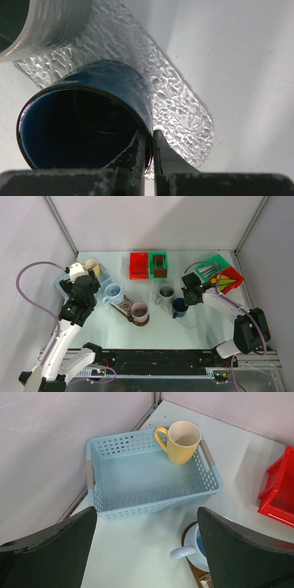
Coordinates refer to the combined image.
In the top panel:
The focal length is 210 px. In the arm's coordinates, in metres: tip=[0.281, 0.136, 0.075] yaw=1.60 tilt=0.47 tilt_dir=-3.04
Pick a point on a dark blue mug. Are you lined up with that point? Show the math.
Dark blue mug: at (80, 123)
Spot straight below the gripper: (152, 99)
Gap right in the picture ≈ -0.070 m
Gap up in the picture ≈ -0.017 m
Picture right, in the arm's axes = (cos(yaw), sin(yaw)) = (cos(1.60), sin(1.60)) = (-0.029, 1.000)
Picture up, in the arm's axes = (-sin(yaw), cos(yaw)) = (-1.000, -0.029)
Move = gap right × picture right + gap up × picture up = -0.070 × (-0.029, 1.000) + (-0.017) × (-1.000, -0.029) = (0.019, -0.070) m
Goal = tip + move = (0.281, 0.136) + (0.019, -0.070) = (0.300, 0.066) m
Distance to move = √(0.019² + (-0.070)²) = 0.073 m
Lined up (within 0.02 m)? 0.073 ≥ 0.02, so no
